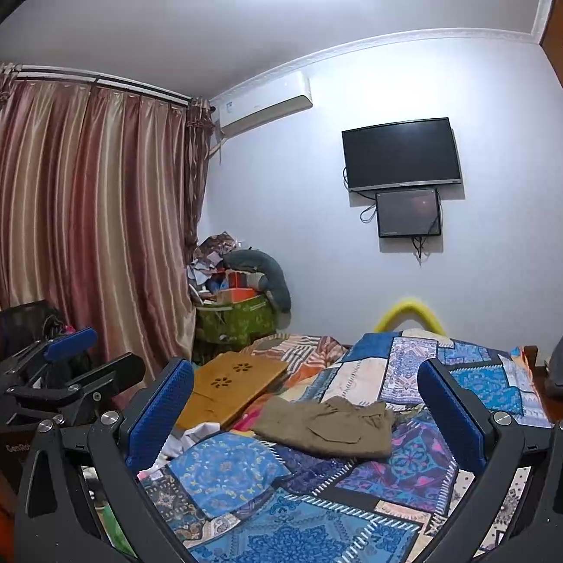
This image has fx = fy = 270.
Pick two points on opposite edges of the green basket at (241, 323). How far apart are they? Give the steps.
Actual size: about 60.9 cm
Edges: (196, 330), (275, 316)
Apparent size = sqrt((275 - 196)^2 + (330 - 316)^2) = 80 px
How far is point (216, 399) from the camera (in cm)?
80.1
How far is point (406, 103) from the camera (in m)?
1.374
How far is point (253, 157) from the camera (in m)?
1.983
